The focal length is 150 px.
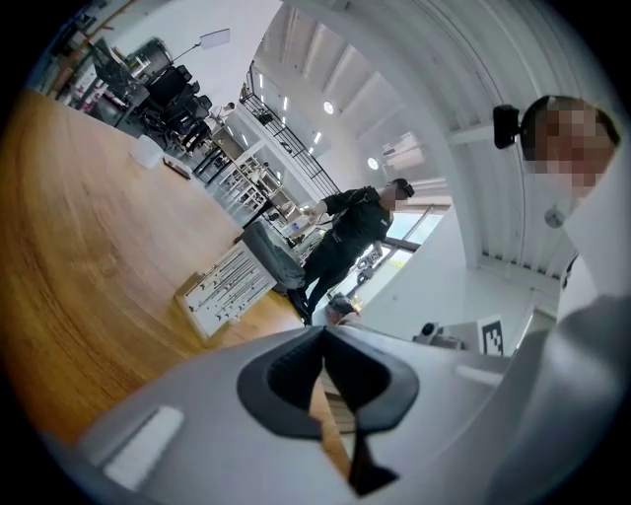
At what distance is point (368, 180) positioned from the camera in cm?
580.1

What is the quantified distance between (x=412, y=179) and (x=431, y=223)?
1.776 m

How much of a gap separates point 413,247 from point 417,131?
3161mm

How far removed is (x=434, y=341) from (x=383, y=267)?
3.929 m

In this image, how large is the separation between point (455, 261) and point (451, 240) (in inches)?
22.73

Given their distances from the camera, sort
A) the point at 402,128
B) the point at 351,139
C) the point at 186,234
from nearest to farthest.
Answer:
1. the point at 186,234
2. the point at 402,128
3. the point at 351,139

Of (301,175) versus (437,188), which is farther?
(301,175)

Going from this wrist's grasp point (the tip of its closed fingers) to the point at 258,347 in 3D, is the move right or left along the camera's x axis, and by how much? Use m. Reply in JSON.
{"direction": "left", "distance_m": 0.041}

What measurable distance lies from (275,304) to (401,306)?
2590mm

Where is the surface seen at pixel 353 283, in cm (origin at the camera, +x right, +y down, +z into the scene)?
(99.5, 87.3, 402.5)

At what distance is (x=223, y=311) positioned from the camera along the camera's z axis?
0.197m

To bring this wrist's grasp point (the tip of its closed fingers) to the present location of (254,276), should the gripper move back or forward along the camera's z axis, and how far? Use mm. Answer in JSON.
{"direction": "forward", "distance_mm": 106}

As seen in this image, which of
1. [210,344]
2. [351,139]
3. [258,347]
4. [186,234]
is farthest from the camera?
[351,139]

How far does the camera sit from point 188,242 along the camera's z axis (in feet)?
0.997

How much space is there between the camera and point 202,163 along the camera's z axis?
2.195 m

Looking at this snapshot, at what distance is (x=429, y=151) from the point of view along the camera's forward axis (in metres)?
3.014

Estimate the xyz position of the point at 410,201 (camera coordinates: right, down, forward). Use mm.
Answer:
(3165, -1721, 4460)

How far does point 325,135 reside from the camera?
15.922 ft

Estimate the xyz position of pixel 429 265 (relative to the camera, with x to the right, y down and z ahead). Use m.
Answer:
(2.135, 0.261, 2.459)

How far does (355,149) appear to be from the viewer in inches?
199.42

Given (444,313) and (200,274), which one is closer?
(200,274)

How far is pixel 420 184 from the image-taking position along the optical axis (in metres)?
3.700

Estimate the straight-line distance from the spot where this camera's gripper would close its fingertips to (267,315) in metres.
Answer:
0.345

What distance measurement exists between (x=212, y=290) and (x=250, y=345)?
6.77 inches

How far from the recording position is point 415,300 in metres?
2.230

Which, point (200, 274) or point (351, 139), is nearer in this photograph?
point (200, 274)

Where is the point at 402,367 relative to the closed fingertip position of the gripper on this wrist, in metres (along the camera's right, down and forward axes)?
(0.029, -0.003, -0.059)
